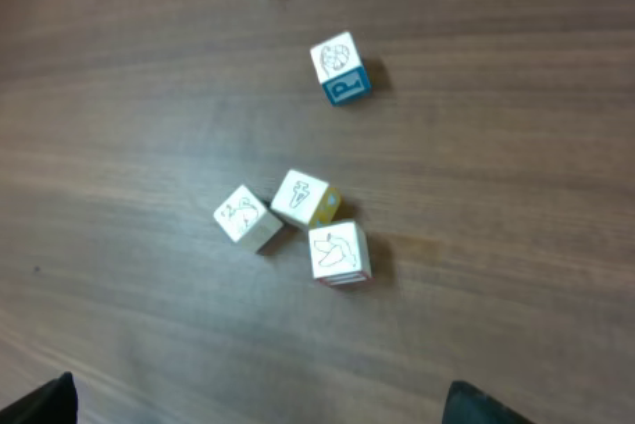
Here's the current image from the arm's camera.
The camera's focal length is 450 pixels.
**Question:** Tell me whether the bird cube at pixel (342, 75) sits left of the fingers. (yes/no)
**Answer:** No

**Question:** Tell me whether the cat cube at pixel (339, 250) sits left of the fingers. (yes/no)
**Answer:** No

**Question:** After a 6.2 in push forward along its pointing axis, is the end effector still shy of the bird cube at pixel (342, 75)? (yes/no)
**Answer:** Yes

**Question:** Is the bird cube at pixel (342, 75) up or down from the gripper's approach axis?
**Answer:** It's up.

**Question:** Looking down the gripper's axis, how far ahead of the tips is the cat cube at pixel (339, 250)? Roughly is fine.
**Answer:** The cat cube at pixel (339, 250): 17 cm.

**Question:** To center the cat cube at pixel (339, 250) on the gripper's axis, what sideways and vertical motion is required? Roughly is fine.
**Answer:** The gripper should go 5 cm to the right and 5 cm down.

